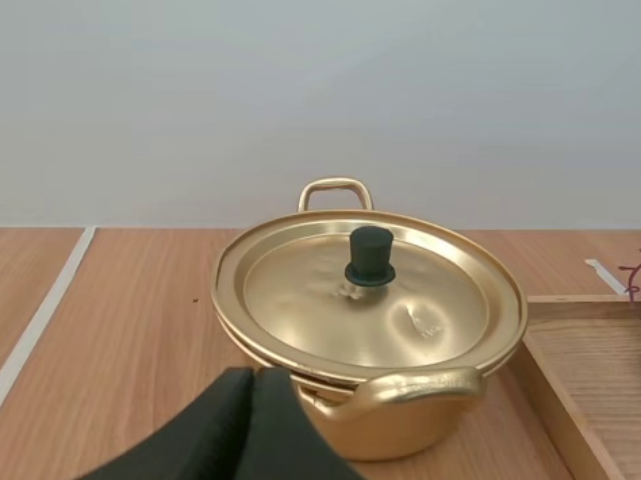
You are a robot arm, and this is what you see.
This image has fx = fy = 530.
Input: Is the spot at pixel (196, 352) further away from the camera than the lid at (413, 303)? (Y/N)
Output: Y
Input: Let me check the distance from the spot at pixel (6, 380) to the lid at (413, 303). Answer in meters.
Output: 0.241 metres
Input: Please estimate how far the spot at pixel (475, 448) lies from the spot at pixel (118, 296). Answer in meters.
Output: 0.264 metres
